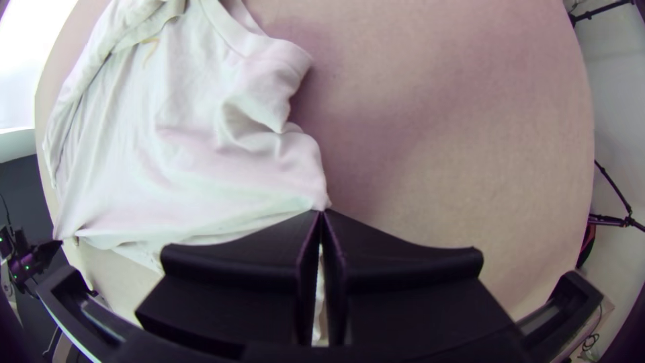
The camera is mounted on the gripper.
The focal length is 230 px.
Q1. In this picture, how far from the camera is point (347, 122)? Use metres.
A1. roughly 0.139 m

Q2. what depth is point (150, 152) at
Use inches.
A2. roughly 5.7 in

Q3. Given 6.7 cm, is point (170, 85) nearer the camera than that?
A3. no

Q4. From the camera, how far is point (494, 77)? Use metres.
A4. roughly 0.119 m

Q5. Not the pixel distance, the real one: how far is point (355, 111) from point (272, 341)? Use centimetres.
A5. roughly 12.7 cm

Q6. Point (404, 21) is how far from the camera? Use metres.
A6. roughly 0.124 m

